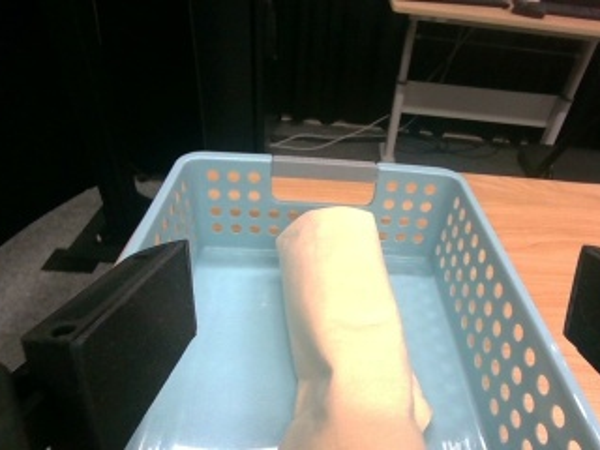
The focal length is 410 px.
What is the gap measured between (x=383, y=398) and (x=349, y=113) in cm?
210.4

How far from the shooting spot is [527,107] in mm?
1810

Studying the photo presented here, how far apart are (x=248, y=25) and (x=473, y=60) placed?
1.13 m

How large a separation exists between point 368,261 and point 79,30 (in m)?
1.10

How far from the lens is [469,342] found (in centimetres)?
25.7

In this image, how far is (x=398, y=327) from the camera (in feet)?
0.74

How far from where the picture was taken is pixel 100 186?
51.48 inches

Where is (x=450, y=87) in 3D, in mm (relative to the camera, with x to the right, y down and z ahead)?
(695, -634, 1812)

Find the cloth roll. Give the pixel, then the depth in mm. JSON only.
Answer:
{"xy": [345, 300], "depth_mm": 230}

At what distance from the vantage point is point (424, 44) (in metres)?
1.83

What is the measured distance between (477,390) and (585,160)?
1.19 metres

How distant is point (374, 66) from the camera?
2.00 metres

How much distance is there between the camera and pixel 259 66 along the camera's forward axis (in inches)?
54.60

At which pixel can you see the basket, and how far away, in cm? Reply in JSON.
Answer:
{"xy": [321, 167], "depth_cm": 30.8}

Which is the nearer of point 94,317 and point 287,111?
point 94,317

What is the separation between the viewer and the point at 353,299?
23.1 centimetres

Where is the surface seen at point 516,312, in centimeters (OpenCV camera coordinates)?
(11.5, 4.7, 20.6)

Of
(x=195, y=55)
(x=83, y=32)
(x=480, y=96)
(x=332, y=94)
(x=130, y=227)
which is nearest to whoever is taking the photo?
(x=83, y=32)
